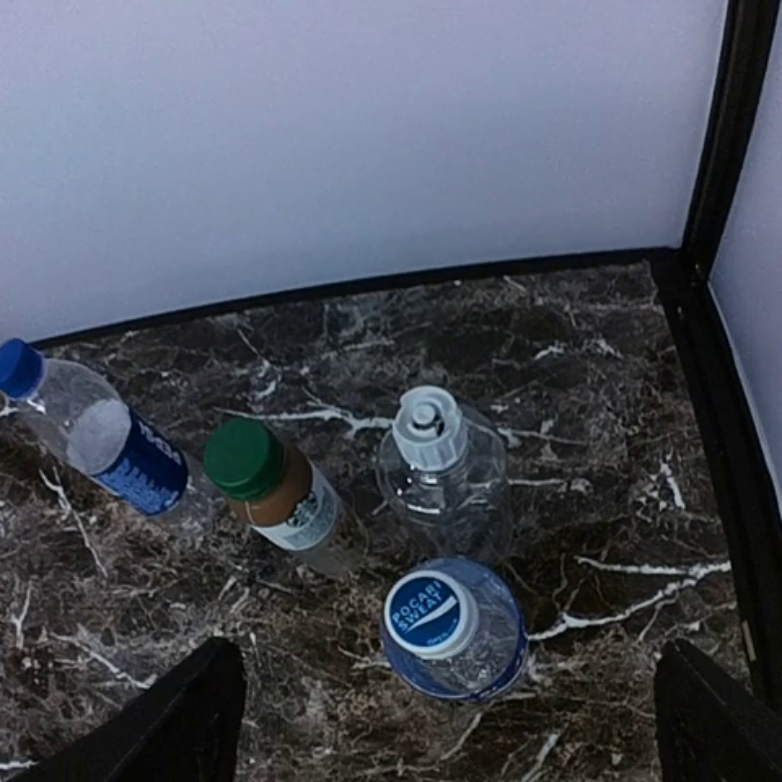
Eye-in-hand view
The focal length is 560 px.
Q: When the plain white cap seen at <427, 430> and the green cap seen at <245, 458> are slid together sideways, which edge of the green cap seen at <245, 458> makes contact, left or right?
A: right
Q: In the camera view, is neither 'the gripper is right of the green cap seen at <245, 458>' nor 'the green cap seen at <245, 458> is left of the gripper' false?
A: yes
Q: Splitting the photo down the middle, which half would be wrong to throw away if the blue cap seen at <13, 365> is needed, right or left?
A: left
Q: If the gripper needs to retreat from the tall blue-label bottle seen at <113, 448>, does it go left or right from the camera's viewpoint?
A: right
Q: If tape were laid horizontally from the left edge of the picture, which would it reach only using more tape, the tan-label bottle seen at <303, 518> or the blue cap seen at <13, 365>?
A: the tan-label bottle
